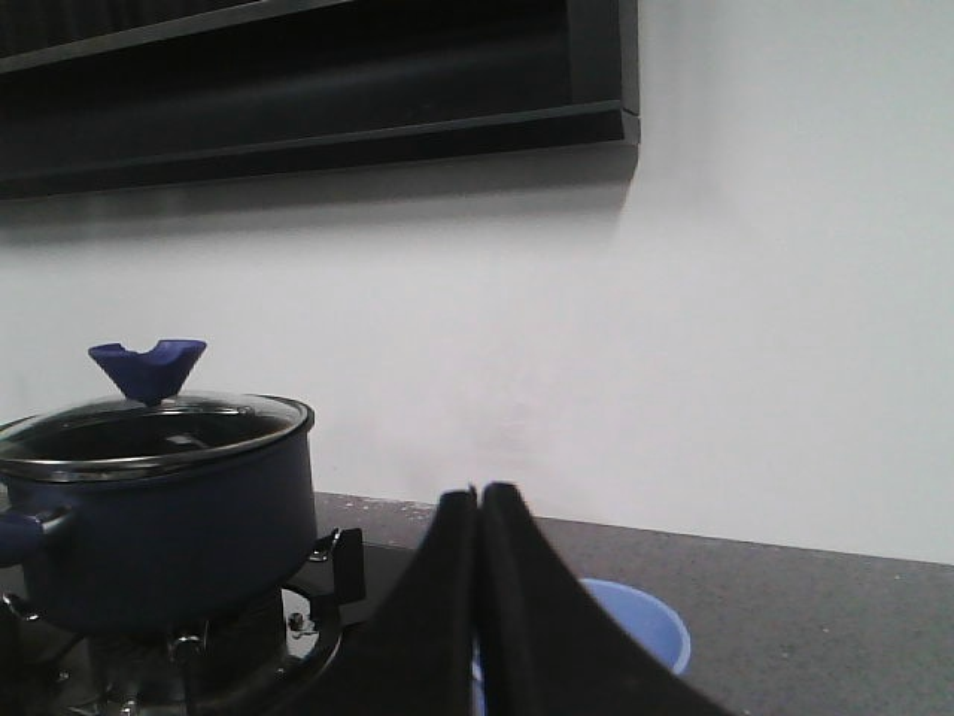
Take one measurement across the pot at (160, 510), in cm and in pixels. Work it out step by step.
True size ~ 15.2 cm
Edges: (158, 345), (158, 631)
Size in pixels = 631 - 345 = 286 px
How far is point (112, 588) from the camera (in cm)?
35.3
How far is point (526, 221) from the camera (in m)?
0.589
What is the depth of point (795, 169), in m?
0.506
